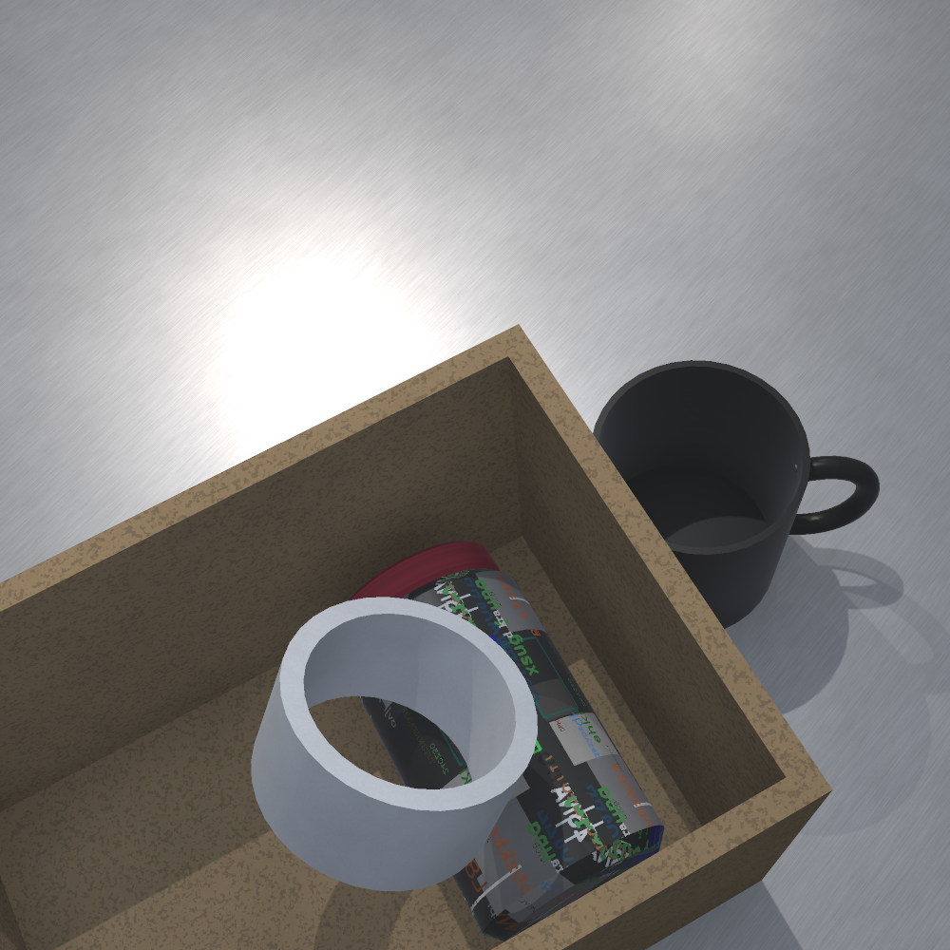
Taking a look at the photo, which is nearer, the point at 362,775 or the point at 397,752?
the point at 362,775

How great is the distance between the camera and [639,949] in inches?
21.36

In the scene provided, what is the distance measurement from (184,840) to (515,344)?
27.1 cm

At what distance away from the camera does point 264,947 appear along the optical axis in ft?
1.85

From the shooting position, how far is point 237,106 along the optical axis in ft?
2.55

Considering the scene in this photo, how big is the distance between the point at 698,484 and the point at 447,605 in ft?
0.55

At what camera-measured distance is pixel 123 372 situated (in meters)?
0.70

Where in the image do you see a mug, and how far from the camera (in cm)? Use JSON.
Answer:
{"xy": [723, 474], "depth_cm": 64.6}

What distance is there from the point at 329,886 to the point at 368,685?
0.12m

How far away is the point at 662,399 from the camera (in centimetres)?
58.9

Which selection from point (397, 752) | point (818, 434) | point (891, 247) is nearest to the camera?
point (397, 752)

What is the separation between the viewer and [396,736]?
21.16 inches

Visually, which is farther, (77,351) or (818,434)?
(77,351)

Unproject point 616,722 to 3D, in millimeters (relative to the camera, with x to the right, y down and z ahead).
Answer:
(64, 112, 598)

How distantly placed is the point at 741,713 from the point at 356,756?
22.4 centimetres

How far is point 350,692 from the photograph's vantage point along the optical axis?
0.51 m

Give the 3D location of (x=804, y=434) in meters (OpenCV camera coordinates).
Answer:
(0.136, -0.017, 0.549)

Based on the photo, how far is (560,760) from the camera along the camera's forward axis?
51.1 cm
